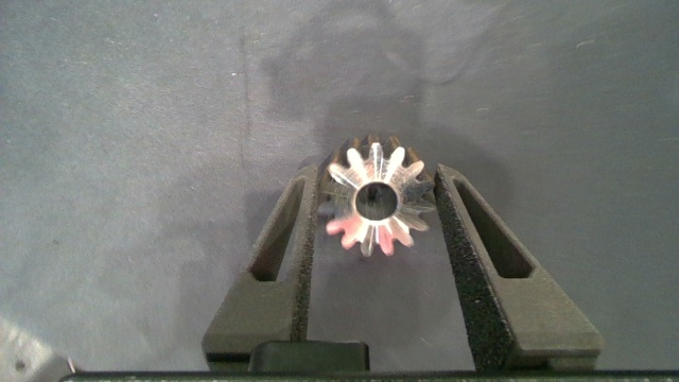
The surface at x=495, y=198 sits 14.5 cm from the camera.
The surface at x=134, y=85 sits 13.7 cm from the camera.
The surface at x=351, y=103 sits 13.5 cm from the camera.
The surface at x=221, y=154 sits 14.5 cm from the camera.
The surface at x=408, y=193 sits 12.0 cm from the camera.
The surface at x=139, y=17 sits 12.9 cm from the camera.
